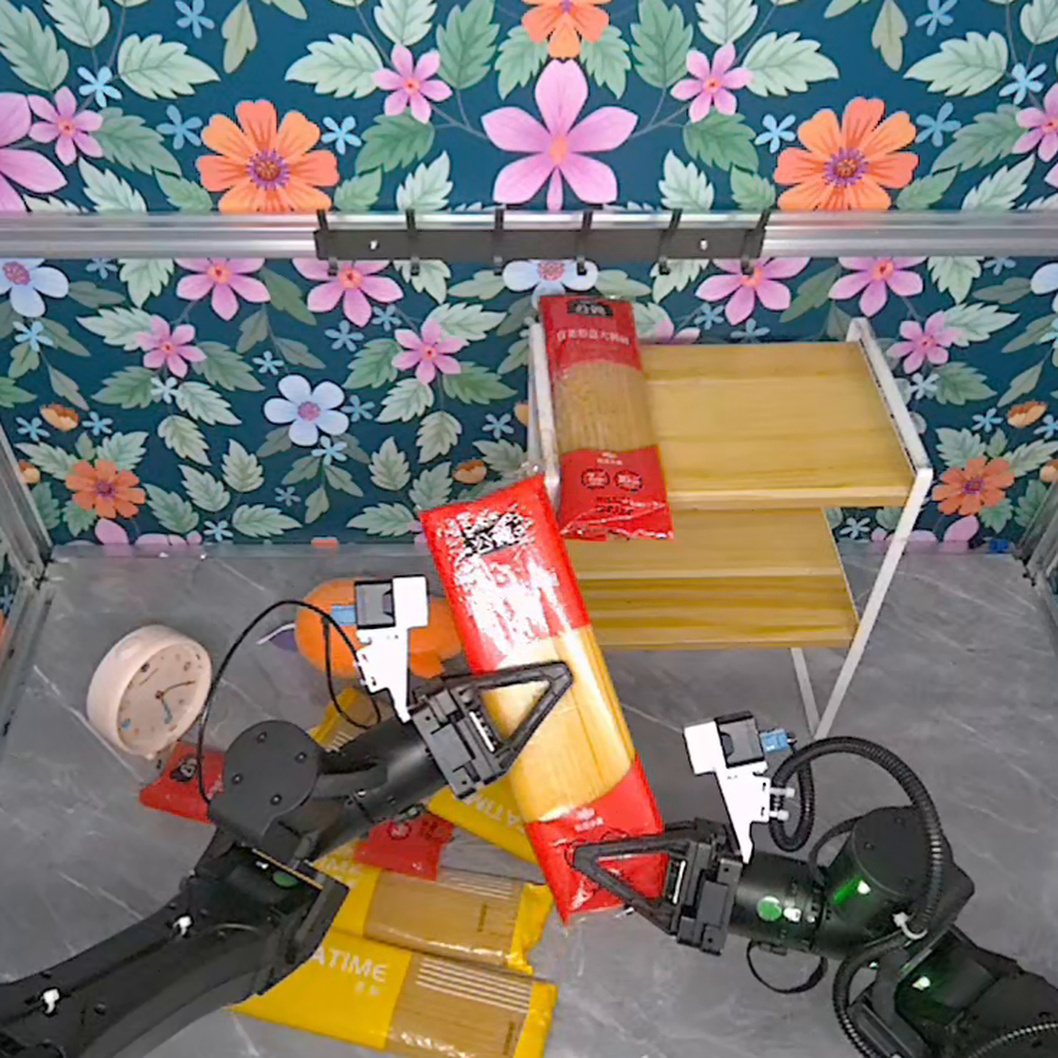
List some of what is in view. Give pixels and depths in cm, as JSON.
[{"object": "black hook rail", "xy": [409, 248], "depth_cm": 93.3}]
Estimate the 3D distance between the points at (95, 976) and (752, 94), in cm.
81.7
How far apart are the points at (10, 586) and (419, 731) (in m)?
0.814
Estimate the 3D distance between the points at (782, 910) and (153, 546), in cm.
88.8
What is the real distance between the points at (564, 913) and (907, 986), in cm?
21.5
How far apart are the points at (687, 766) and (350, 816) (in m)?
0.217
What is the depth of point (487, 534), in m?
0.676
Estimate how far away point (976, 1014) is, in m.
0.596
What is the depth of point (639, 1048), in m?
0.879
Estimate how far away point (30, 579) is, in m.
1.270
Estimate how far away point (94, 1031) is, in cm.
49.1
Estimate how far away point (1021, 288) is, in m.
1.005
